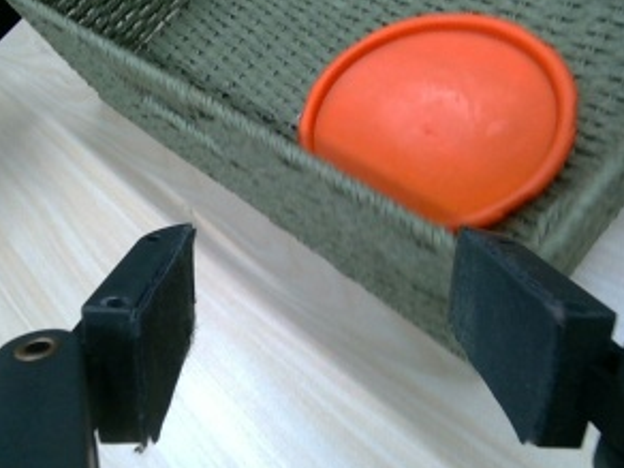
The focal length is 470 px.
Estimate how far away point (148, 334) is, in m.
0.071
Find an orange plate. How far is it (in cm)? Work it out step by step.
Location: (439, 112)
Edge pixels: (346, 50), (556, 170)
Apparent span = √((556 − 346)² + (170 − 50)²) = 242 px
Physical span ≈ 14.3 cm
Depth = focal length × physical span / apparent span = 470 × 14.3 / 242 = 27.8 cm
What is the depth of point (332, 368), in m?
0.244
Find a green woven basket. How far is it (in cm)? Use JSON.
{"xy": [199, 45], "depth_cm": 39.4}
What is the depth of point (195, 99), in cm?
19.1
